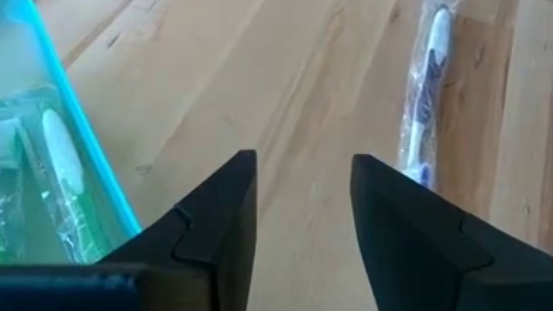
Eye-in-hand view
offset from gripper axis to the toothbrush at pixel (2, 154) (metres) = 0.15 left and 0.05 down
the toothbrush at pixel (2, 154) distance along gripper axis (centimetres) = 12
